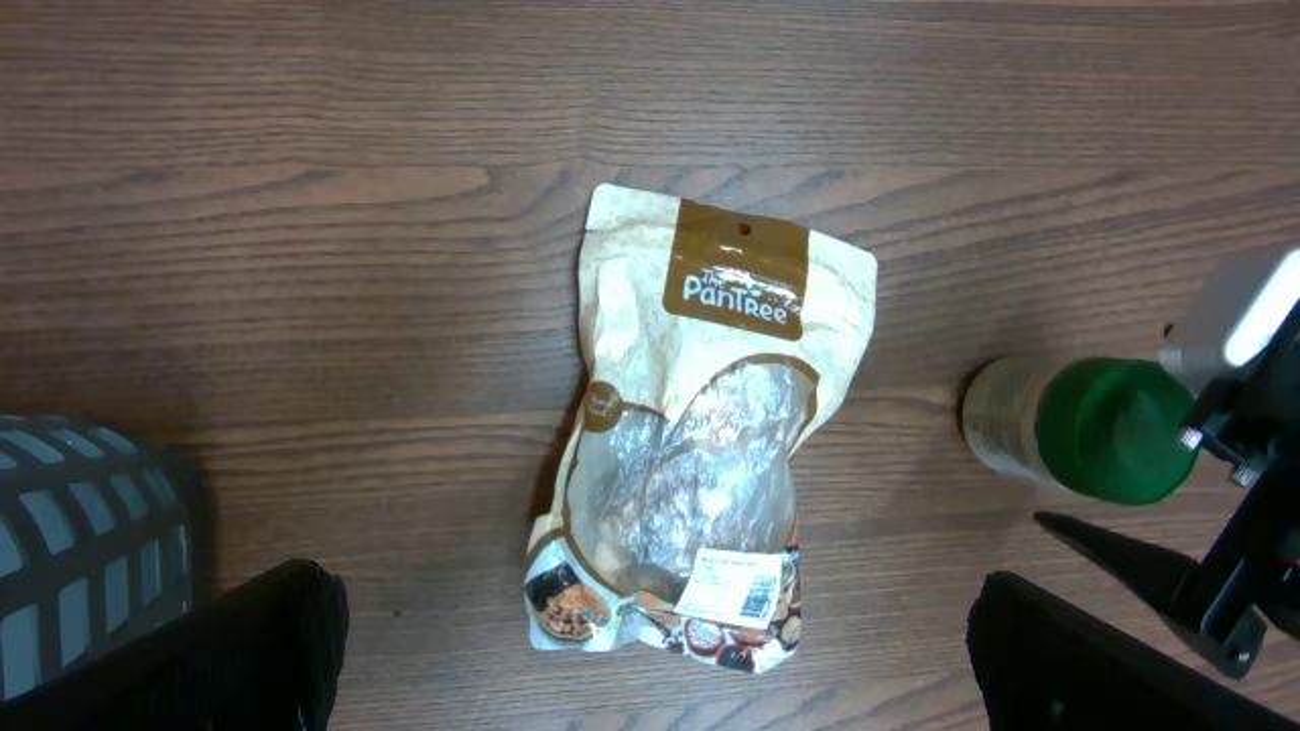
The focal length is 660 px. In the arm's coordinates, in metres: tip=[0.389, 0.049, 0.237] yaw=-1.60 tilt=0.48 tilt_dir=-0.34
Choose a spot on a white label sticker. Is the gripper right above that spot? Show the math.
White label sticker: pixel (734, 587)
Where the gripper would land: (580, 437)
Gap right in the picture ≈ 0.073 m
Gap up in the picture ≈ -0.072 m
Picture right, in the arm's axes = (cos(yaw), sin(yaw)) = (cos(-1.60), sin(-1.60)) = (-0.029, -1.000)
Picture up, in the arm's axes = (-sin(yaw), cos(yaw)) = (1.000, -0.029)
Move = gap right * picture right + gap up * picture up = 0.073 * (-0.029, -1.000) + (-0.072) * (1.000, -0.029) = (-0.074, -0.071) m
Target = tip + move = (0.389, 0.049) + (-0.074, -0.071) = (0.315, -0.022) m
Length of the move = sqrt((-0.074)^2 + (-0.071)^2) = 0.103 m
Lined up (within 0.02 m)? 0.103 >= 0.02, so no
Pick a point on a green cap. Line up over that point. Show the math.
Green cap: pixel (1118, 405)
Where the gripper would land: (580, 437)
Gap right in the picture ≈ 0.225 m
Gap up in the picture ≈ 0.018 m
Picture right, in the arm's axes = (cos(yaw), sin(yaw)) = (cos(-1.60), sin(-1.60)) = (-0.029, -1.000)
Picture up, in the arm's axes = (-sin(yaw), cos(yaw)) = (1.000, -0.029)
Move = gap right * picture right + gap up * picture up = 0.225 * (-0.029, -1.000) + 0.018 * (1.000, -0.029) = (0.011, -0.226) m
Target = tip + move = (0.389, 0.049) + (0.011, -0.226) = (0.400, -0.177) m
Length of the move = sqrt(0.011^2 + (-0.226)^2) = 0.226 m
Lined up before the move (within 0.02 m)? 0.226 >= 0.02, so no
